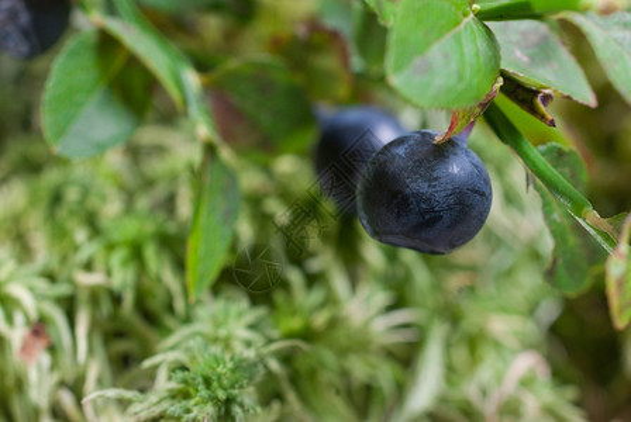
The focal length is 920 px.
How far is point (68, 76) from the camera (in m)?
0.075
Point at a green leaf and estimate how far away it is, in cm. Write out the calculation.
Pixel: (211, 222)
Opposite edges: (196, 297), (220, 159)
Apparent size = √((220 − 196)² + (297 − 159)²) = 140 px
Real size ≈ 1.1 cm
Distance from the camera = focal length × real size ÷ apparent size = 920 × 1.1 ÷ 140 = 7.2 cm
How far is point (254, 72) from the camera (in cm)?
8.2
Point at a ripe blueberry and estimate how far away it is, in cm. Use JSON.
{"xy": [424, 193], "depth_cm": 5.6}
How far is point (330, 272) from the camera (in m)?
0.089
